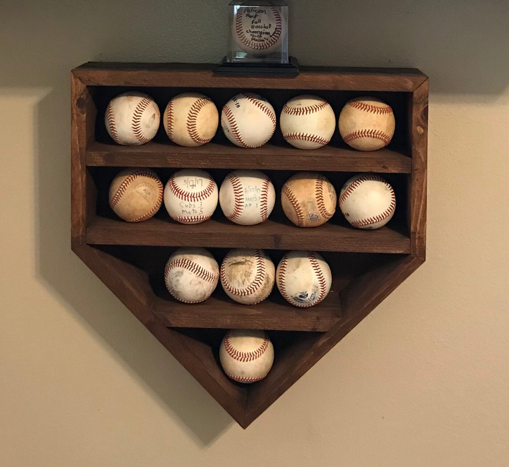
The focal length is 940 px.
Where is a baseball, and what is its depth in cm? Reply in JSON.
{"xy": [303, 278], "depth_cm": 121.0}
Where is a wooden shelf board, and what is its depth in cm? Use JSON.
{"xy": [253, 82], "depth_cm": 114.9}
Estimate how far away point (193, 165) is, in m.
1.165
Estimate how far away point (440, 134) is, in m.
1.266
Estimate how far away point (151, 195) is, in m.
1.204
